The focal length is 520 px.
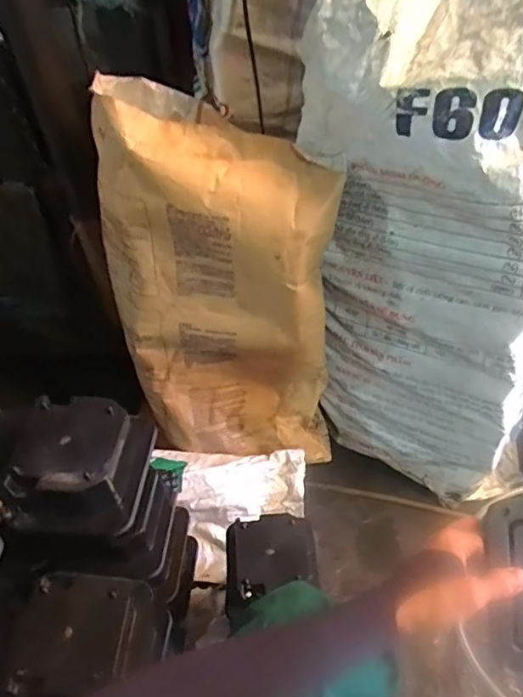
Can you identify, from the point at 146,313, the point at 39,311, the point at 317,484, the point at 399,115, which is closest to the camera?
the point at 399,115

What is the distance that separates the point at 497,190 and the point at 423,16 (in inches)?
8.04

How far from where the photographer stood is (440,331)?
0.769 m

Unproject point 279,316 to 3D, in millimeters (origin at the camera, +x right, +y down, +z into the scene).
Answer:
(32, -44, 807)

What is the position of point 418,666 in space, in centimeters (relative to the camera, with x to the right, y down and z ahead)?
(25.5, 51.6, 75.9)

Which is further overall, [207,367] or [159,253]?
[207,367]

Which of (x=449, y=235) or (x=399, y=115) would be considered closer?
(x=399, y=115)

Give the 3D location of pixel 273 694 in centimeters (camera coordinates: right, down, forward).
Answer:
(0.9, 25.5, 35.0)

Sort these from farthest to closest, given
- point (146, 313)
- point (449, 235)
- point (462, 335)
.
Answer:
point (146, 313) > point (462, 335) > point (449, 235)

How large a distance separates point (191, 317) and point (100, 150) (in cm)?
25.6

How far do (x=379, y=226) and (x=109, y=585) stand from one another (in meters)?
0.577

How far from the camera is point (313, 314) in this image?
804mm

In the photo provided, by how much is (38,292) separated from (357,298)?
2.886 feet

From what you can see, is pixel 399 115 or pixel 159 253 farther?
pixel 159 253

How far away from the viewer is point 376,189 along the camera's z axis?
0.715 meters

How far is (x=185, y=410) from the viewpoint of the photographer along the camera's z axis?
3.127 ft

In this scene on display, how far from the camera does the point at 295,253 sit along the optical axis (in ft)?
2.402

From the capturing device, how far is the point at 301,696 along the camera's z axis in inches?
14.02

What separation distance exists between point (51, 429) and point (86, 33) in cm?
87.8

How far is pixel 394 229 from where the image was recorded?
727 mm

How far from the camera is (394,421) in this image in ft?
3.102

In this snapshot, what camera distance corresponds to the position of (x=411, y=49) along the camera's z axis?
60.7 centimetres

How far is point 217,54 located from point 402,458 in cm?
76.4
